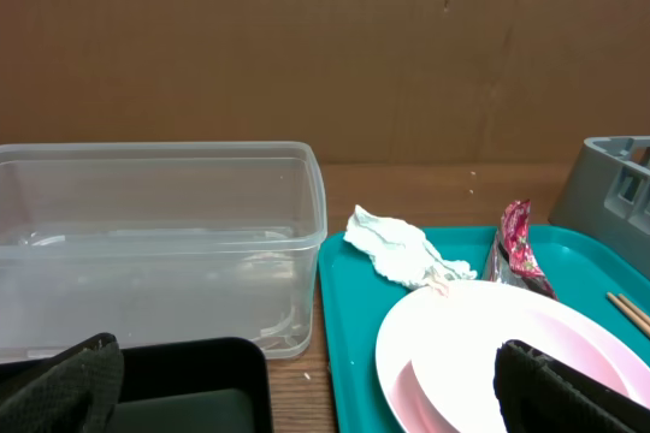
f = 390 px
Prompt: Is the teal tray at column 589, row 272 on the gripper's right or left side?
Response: right

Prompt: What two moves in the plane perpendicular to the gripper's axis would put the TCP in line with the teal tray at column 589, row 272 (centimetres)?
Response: 28.0 centimetres to the right, 14.8 centimetres down

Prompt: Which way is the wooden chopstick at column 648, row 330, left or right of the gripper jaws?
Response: right

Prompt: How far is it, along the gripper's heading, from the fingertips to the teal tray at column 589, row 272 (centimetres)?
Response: 25.5 centimetres

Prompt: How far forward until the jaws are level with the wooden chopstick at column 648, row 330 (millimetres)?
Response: 176 millimetres

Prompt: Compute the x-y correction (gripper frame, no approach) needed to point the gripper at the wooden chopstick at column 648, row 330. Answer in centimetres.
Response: 27.9 centimetres to the right, 15.1 centimetres down

